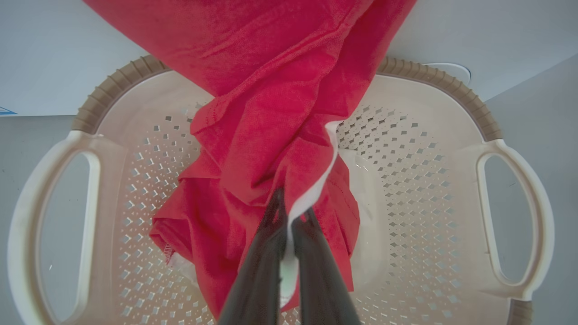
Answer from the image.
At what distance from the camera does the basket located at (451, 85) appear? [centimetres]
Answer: 18.8
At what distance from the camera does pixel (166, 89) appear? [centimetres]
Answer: 16.9
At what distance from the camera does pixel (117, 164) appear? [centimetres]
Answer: 15.7
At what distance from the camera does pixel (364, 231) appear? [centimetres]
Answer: 28.5
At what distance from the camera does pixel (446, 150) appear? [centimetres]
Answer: 21.4
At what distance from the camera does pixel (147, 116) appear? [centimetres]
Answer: 17.1
